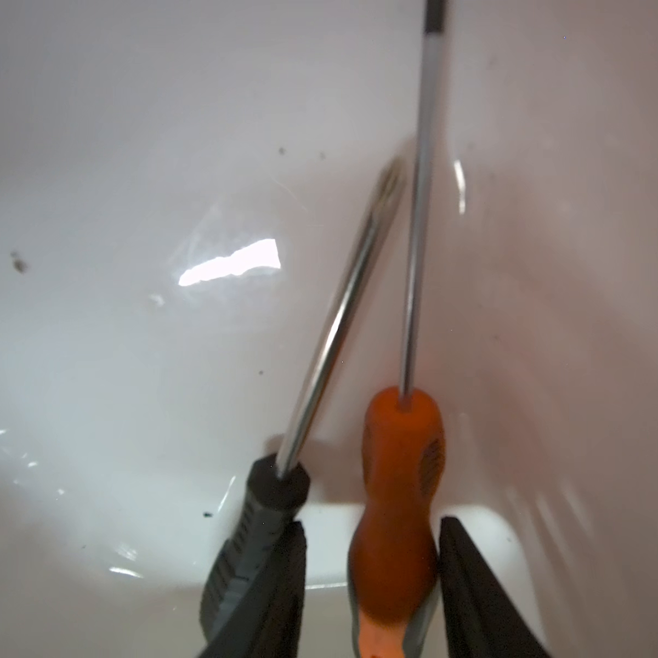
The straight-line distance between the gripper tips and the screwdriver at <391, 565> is 0.011m.
